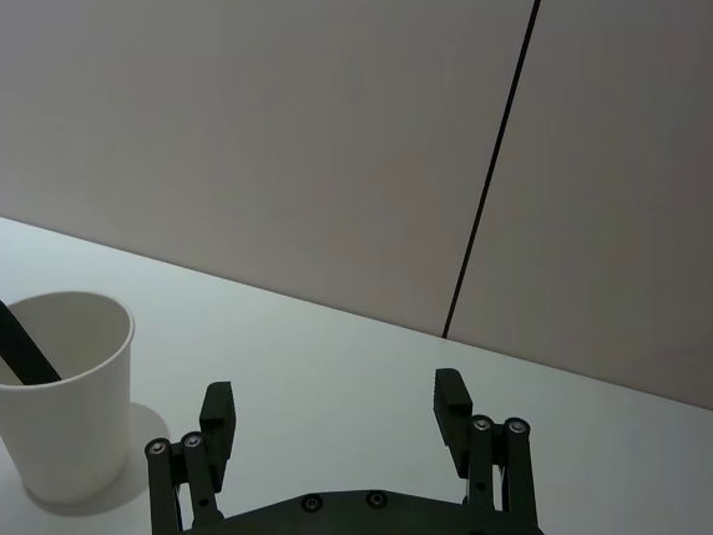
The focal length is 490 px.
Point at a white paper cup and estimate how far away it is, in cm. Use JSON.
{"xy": [64, 429], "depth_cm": 26.5}
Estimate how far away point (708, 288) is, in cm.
39.4
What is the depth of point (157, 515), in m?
0.130
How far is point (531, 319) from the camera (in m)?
0.458
